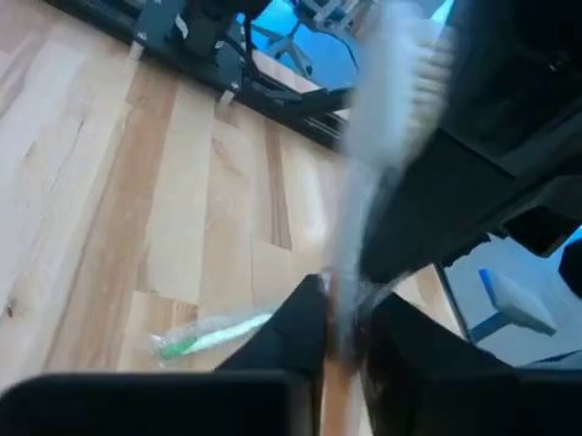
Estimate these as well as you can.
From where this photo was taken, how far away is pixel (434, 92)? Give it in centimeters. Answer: 8.9 cm.
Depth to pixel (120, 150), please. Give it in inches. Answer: 12.8 in.
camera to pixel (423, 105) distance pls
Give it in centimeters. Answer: 8.9 cm.
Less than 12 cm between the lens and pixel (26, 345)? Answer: No.
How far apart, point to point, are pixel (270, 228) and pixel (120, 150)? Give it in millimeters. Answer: 145 mm.
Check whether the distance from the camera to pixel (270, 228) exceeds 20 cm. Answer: Yes.
